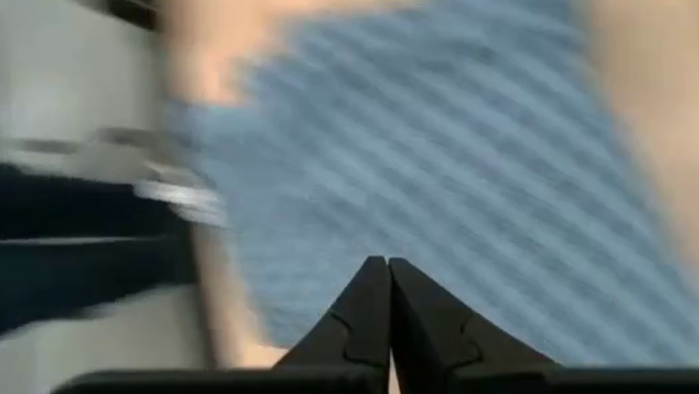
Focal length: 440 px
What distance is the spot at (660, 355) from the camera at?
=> About 8.6 in
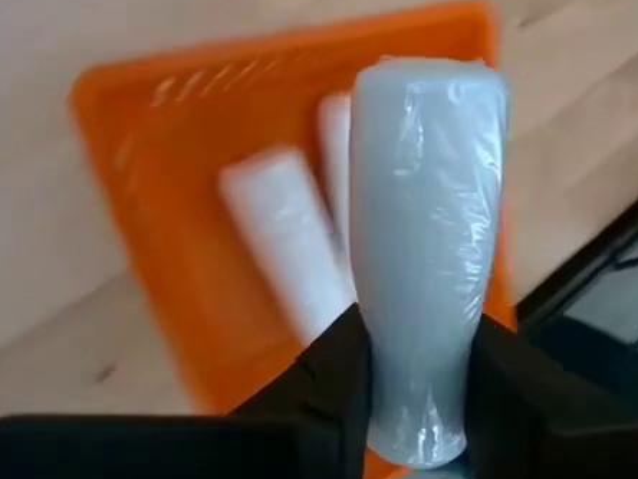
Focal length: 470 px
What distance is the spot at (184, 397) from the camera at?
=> About 8.1 in
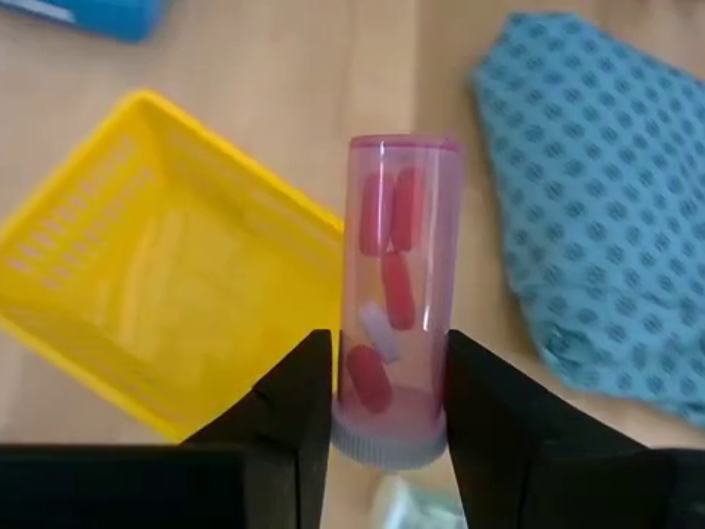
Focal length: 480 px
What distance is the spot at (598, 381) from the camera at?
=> About 10.1 in
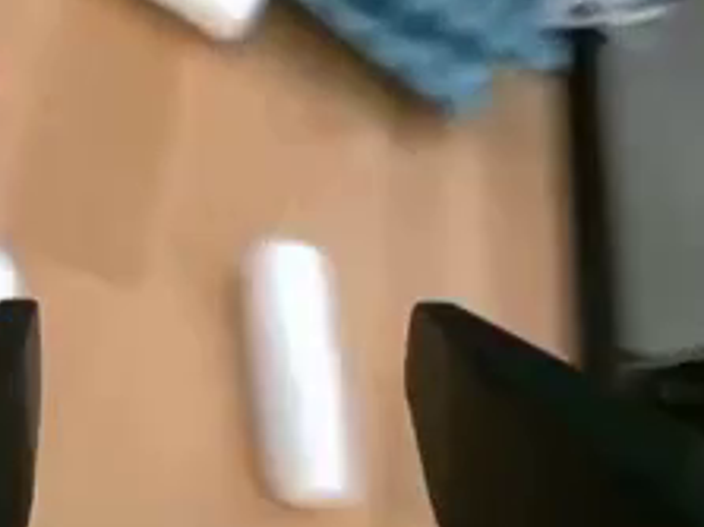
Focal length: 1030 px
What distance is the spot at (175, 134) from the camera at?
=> About 13.9 in
